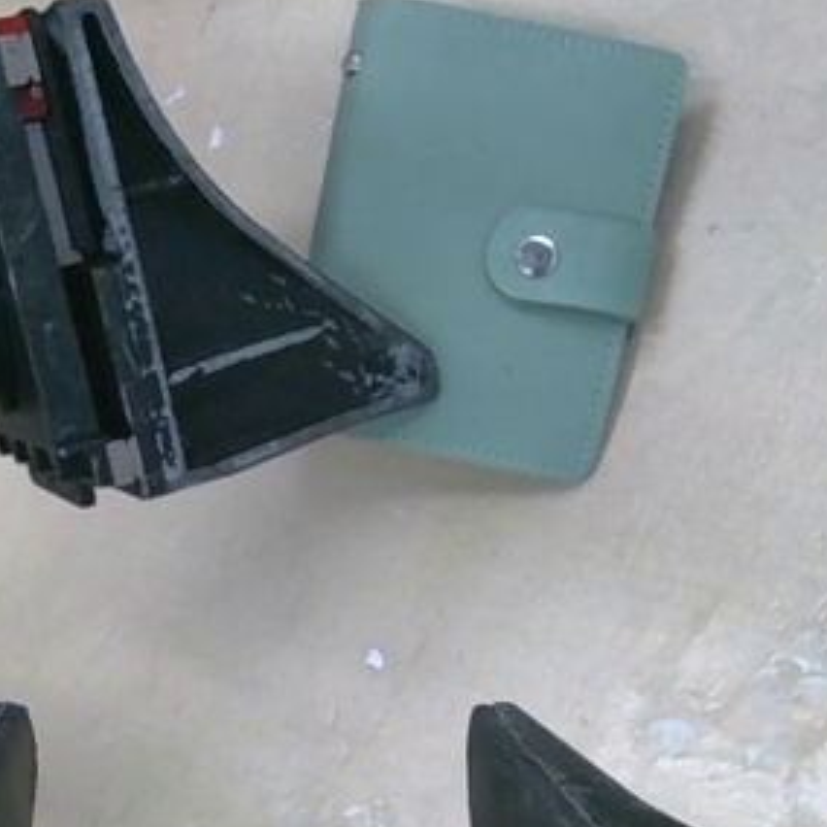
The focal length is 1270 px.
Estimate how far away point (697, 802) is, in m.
0.305
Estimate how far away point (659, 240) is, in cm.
31.2
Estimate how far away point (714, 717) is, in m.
0.303
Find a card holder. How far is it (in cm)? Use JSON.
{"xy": [508, 115], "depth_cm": 30.3}
